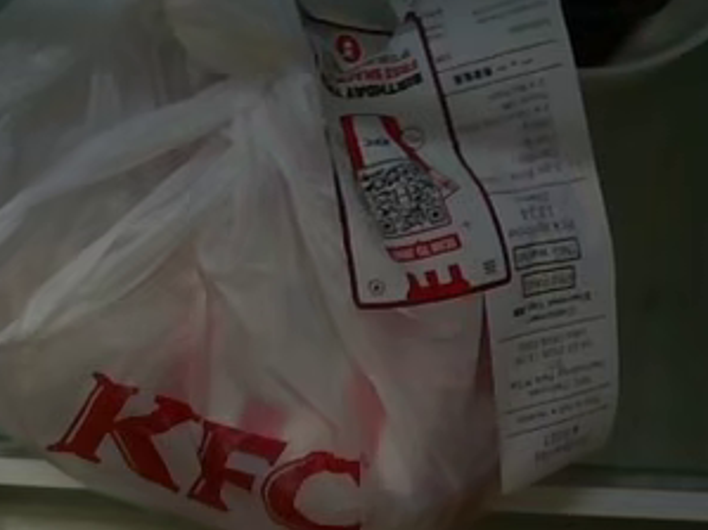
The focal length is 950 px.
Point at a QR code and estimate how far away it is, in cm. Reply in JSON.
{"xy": [401, 192], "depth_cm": 31.2}
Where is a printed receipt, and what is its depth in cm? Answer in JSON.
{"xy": [496, 31], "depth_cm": 32.3}
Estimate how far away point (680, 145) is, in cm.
43.6
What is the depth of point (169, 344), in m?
0.32
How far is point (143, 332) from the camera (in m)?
0.32
